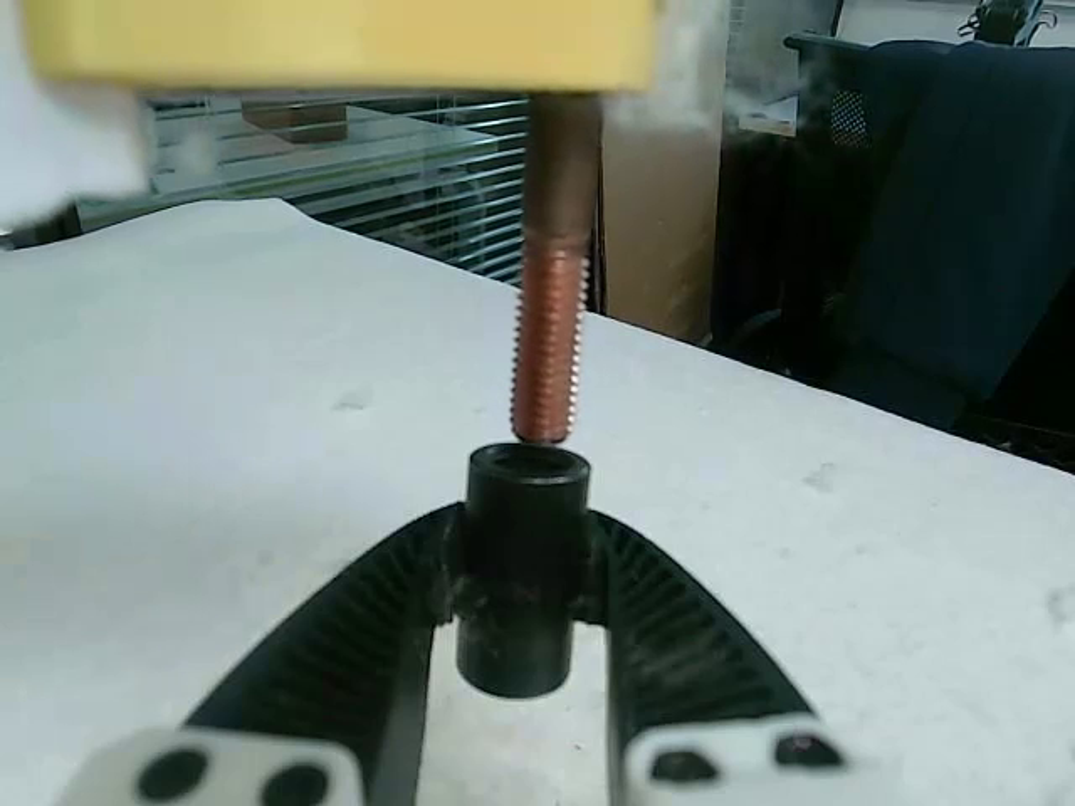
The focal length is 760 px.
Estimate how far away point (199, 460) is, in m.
0.354
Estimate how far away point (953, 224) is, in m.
0.453
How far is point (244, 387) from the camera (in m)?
0.412
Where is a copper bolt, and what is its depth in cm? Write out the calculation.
Pixel: (565, 121)
Endpoints: (523, 266), (585, 270)
Span in pixels = sqrt((585 - 523)^2 + (270 - 266)^2) = 62 px
Physical span: about 1.0 cm
Depth = focal length * physical span / span in pixels = 760 * 1.0 / 62 = 12.3 cm
